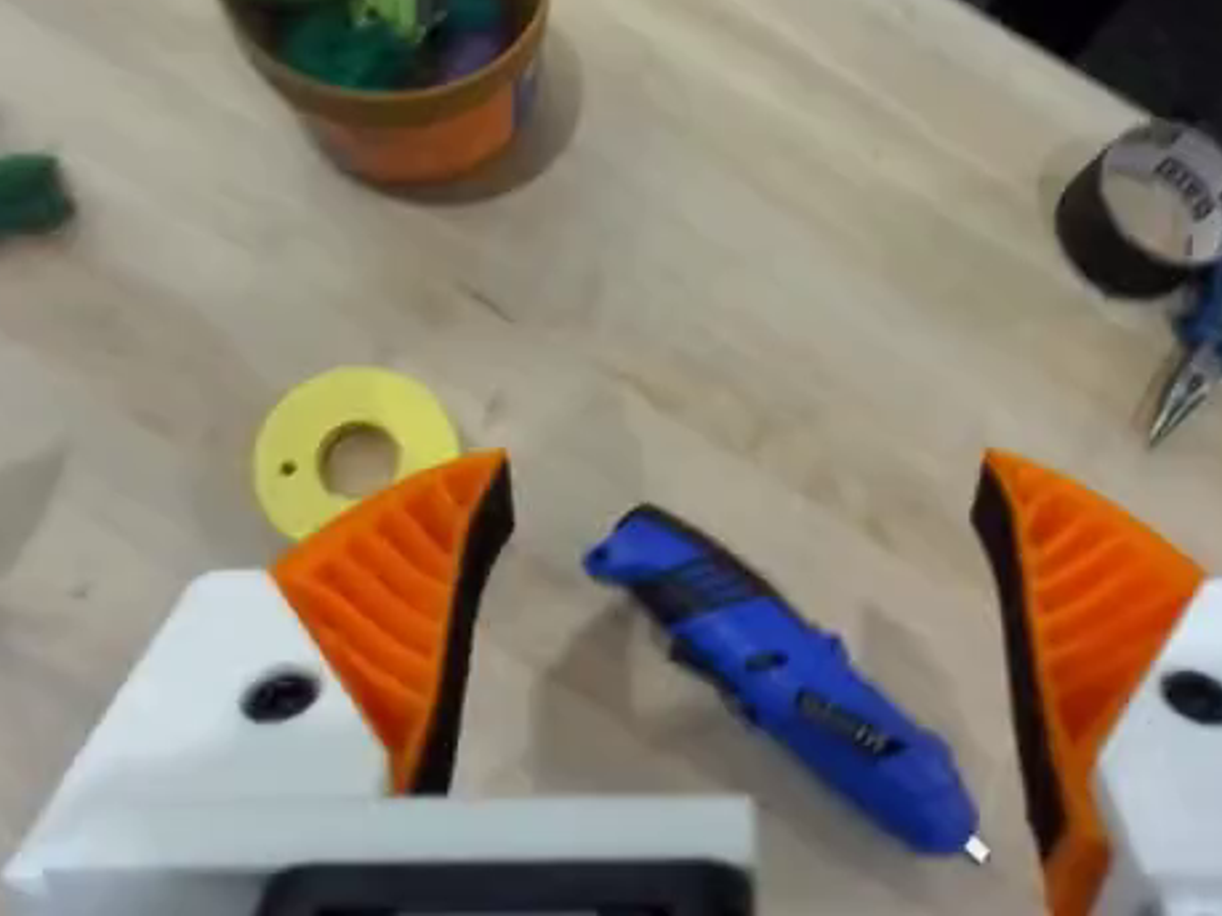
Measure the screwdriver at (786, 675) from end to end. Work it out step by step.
Actual size ≈ 20.2 cm
Edges: (609, 535), (975, 824)
Apparent size = √((975 − 609)² + (824 − 535)²) = 466 px
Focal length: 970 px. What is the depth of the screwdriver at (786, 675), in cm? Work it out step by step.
Depth = focal length × actual size / apparent size = 970 × 20.2 / 466 = 42.0 cm
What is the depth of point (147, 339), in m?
0.45
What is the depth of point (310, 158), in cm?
49.0
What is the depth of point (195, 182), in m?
0.48
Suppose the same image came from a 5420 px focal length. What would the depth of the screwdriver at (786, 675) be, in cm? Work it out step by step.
Depth = focal length × actual size / apparent size = 5420 × 20.2 / 466 = 234.9 cm
